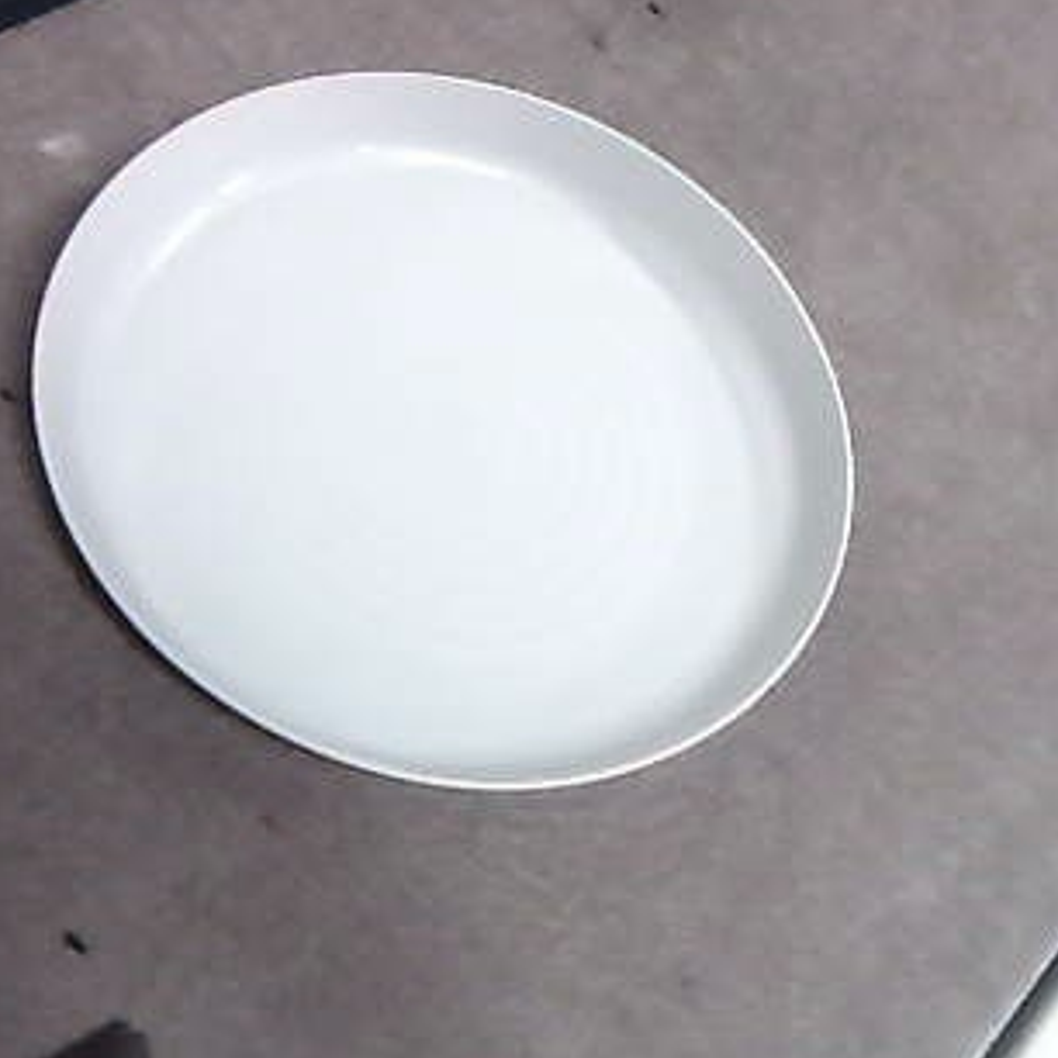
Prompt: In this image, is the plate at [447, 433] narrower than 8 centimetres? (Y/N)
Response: N

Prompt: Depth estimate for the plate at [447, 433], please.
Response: 14.6 inches

